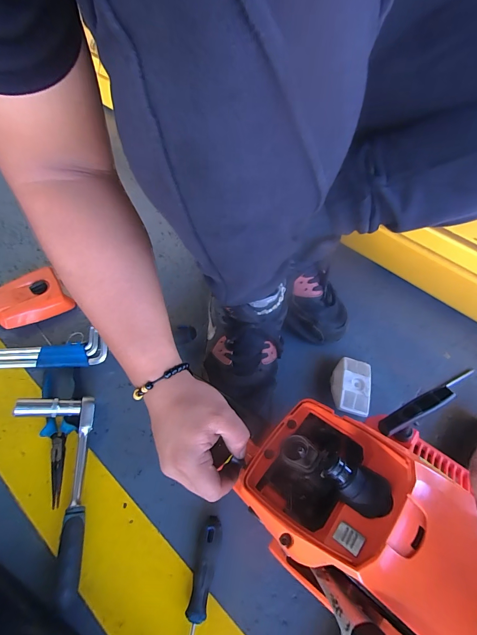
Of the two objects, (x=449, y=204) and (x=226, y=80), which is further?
(x=449, y=204)

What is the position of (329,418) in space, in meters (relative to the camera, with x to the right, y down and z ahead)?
(0.091, 0.102, 0.299)

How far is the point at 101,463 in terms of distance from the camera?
419mm

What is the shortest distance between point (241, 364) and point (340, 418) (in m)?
0.162

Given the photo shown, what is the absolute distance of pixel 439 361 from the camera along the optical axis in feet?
1.643

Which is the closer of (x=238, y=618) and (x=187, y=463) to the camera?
(x=187, y=463)

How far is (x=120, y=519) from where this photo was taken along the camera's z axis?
387mm

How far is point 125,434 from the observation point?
0.447m

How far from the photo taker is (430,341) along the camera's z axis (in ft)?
1.705

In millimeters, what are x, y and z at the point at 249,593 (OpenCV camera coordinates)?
(13, 332, 352)

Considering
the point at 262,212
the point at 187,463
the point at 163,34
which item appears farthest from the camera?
the point at 187,463

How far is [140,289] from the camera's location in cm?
29.7

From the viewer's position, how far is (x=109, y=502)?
39.5cm

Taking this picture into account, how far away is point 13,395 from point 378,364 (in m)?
0.589

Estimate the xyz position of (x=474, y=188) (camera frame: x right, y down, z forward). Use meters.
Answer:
(0.255, -0.138, 0.328)

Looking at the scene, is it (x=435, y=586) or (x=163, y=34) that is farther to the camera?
(x=435, y=586)

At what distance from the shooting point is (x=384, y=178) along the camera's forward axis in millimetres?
346

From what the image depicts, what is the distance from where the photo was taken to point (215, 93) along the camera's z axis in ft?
0.421

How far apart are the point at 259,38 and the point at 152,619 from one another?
20.21 inches

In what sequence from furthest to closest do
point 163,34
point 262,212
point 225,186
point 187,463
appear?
point 187,463, point 262,212, point 225,186, point 163,34

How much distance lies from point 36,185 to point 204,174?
0.602 ft

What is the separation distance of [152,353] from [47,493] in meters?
0.287

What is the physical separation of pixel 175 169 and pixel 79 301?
184 mm
